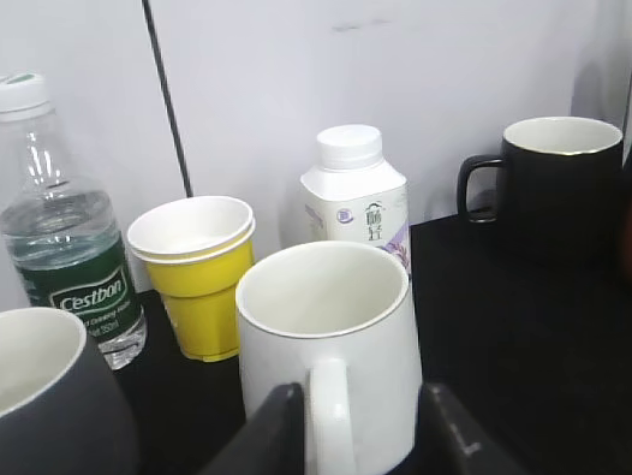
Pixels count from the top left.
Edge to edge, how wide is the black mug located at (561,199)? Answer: 4.5 inches
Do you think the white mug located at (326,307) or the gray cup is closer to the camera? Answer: the gray cup
